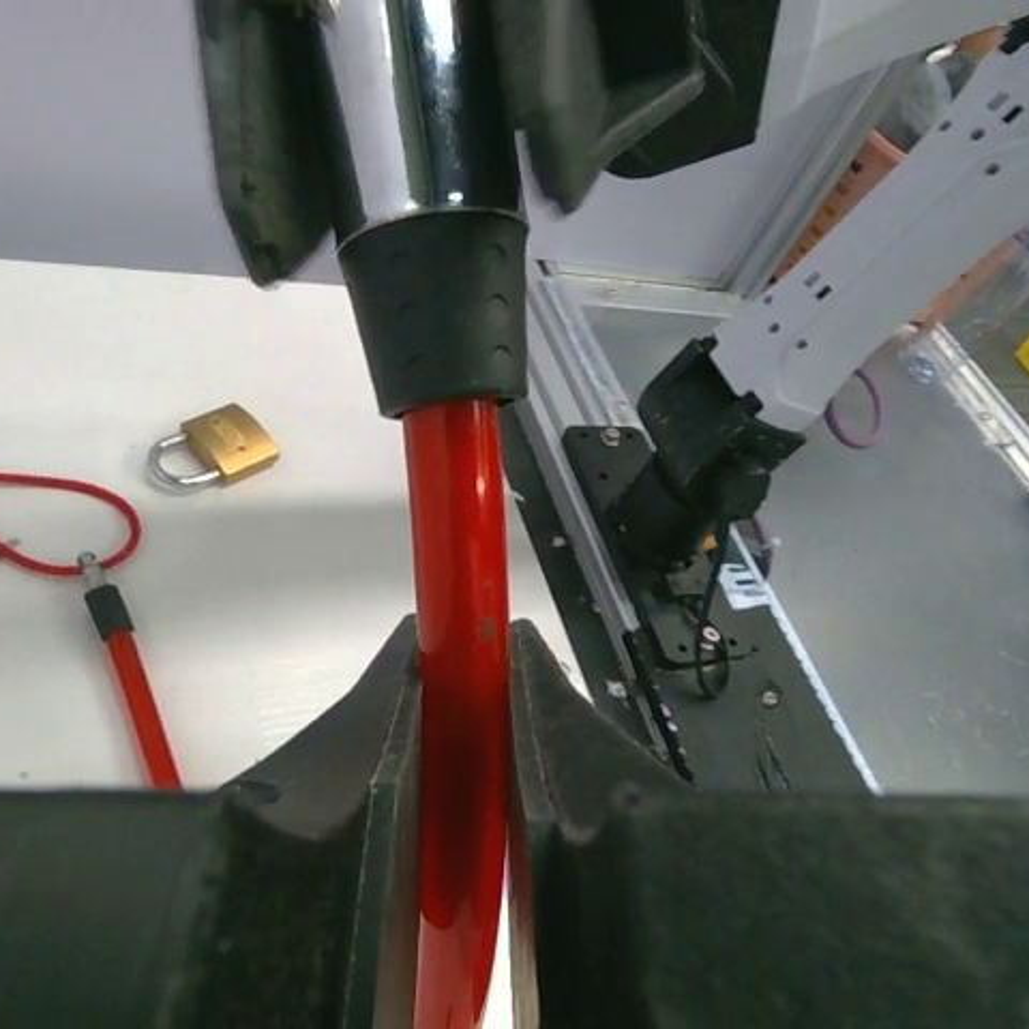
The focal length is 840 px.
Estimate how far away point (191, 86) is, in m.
0.55
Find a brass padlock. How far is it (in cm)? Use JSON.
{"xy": [226, 438], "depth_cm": 49.4}
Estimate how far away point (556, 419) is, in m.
0.62
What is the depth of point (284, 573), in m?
0.47
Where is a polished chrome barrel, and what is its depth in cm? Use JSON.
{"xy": [425, 138], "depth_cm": 9.6}
